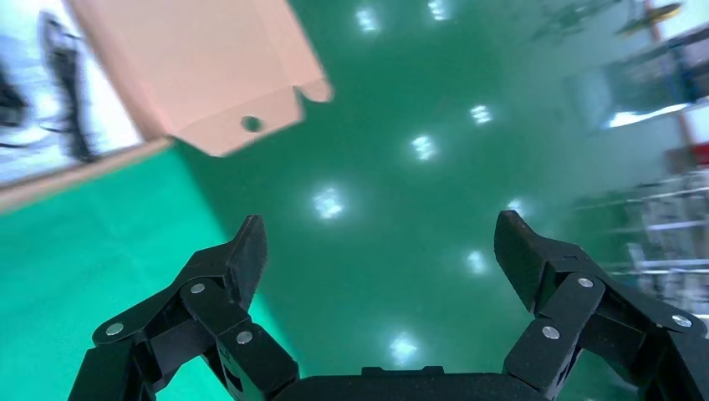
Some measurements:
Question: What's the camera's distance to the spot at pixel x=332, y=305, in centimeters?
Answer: 54 centimeters

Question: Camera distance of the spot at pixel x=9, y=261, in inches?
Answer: 13 inches

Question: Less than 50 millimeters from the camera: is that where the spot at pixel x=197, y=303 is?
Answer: no

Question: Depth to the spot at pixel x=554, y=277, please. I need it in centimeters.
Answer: 11 centimeters

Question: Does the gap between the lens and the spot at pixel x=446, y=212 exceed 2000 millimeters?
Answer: no

